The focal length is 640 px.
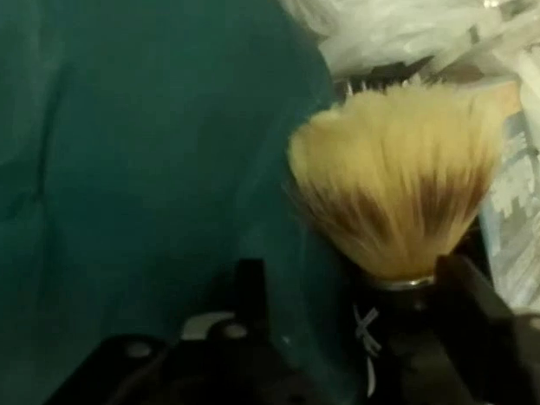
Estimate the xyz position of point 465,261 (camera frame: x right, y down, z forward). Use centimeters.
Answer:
(4.6, 1.4, 15.2)

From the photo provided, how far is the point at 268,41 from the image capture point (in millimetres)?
147

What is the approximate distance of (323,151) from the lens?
0.141 meters

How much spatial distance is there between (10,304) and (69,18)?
0.174ft

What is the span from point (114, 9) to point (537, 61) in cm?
33.3

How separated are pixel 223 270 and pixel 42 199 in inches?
1.66

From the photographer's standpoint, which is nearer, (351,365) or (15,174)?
(15,174)

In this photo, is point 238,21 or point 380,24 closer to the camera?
point 238,21

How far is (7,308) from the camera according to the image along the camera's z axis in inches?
4.44

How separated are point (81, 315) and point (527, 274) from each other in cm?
19.1

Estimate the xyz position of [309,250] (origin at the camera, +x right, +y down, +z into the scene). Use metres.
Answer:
(0.010, 0.012, 0.155)

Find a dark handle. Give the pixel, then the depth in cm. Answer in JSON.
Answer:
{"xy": [404, 363], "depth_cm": 14.4}

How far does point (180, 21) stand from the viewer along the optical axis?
0.129m

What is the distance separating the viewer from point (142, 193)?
0.413ft

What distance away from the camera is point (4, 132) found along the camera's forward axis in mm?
109

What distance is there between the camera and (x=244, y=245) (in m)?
0.141

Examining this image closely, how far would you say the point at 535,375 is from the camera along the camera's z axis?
0.101 meters
